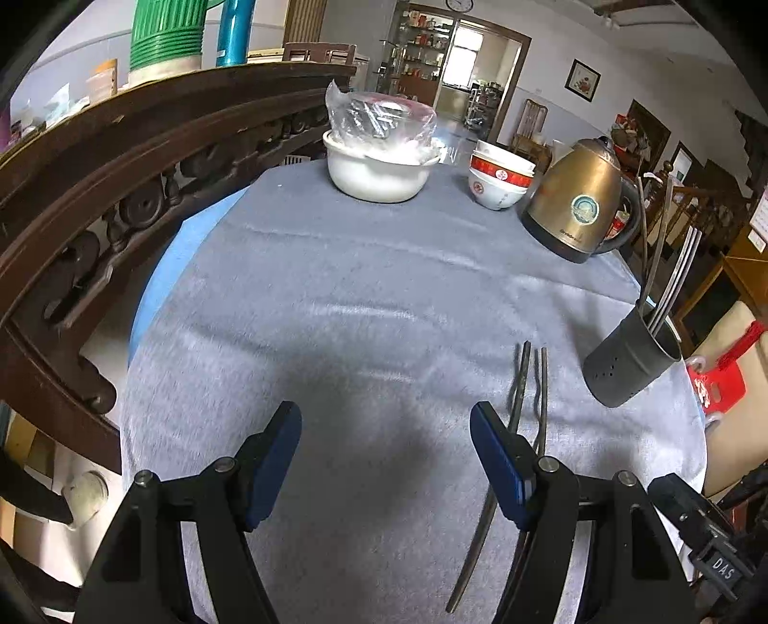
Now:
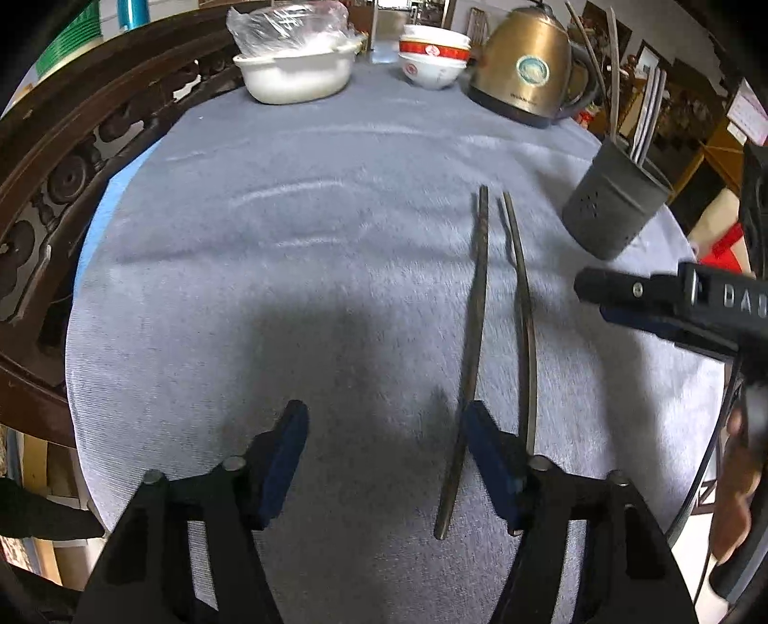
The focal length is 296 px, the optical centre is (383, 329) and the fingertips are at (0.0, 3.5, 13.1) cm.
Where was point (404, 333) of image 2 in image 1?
[450, 467]
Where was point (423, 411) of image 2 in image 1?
[450, 517]
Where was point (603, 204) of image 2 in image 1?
[619, 367]
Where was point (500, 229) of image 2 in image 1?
[533, 383]
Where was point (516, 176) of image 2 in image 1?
[553, 324]
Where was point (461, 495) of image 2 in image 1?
[469, 584]
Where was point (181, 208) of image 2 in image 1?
[260, 293]
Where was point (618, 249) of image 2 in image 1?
[622, 401]
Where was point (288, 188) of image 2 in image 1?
[367, 310]
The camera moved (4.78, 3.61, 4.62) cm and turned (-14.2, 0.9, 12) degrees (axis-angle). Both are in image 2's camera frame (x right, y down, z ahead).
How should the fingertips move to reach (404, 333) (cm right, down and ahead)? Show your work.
Match in image 1: (450, 467)
Lens distortion: too large to triangulate
Estimated depth ~ 16.3 cm
Right of the camera = (x - centre x) * depth / focal length = (404 - 383) * 16.3 / 296 = 1.2 cm
Down from the camera = (y - centre y) * depth / focal length = (333 - 329) * 16.3 / 296 = 0.2 cm
Offset = (right, down, depth) - fingertips = (1.2, 0.2, 16.3) - (0.0, 3.5, 13.1) = (1.2, -3.3, 3.2) cm
Between the fingers? no
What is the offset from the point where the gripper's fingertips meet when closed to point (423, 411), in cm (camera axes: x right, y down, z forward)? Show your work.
Match in image 1: (450, 517)
Lens distortion: too large to triangulate
Estimated depth ~ 14.4 cm
Right of the camera = (x - centre x) * depth / focal length = (423 - 383) * 14.4 / 296 = 1.9 cm
Down from the camera = (y - centre y) * depth / focal length = (411 - 329) * 14.4 / 296 = 4.0 cm
Offset = (right, down, depth) - fingertips = (1.9, 4.0, 14.4) - (0.0, 3.5, 13.1) = (1.9, 0.5, 1.3) cm
Between the fingers? maybe
